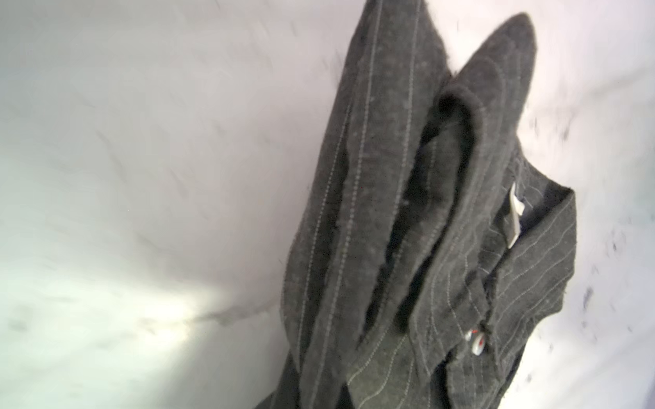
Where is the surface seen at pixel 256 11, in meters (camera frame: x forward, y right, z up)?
(0.113, -0.031, 0.077)

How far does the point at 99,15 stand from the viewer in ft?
0.30

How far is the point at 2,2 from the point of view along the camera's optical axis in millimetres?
80

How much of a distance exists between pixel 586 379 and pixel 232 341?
17.59 inches

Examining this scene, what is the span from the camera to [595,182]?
0.27 meters

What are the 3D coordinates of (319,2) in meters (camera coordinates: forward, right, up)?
(0.124, -0.004, 0.087)

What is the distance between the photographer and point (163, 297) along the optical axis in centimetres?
11.4

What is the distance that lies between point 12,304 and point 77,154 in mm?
58

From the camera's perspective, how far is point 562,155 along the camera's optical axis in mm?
234

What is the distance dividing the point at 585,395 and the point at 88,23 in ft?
1.85

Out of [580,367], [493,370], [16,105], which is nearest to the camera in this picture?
[16,105]

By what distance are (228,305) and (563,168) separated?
0.932 feet

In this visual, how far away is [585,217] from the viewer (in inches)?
10.59

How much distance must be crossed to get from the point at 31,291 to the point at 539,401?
43.6 centimetres

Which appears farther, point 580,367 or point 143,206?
point 580,367

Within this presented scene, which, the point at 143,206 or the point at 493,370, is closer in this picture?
the point at 143,206

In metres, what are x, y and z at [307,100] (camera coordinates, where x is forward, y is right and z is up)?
(0.128, -0.010, 0.047)

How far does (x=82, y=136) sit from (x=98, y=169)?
12 mm

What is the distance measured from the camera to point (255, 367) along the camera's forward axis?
0.14 m

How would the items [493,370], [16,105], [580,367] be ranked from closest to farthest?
[16,105], [493,370], [580,367]

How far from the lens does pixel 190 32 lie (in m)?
0.10

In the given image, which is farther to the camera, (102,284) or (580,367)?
(580,367)

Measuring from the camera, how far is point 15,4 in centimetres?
8.1
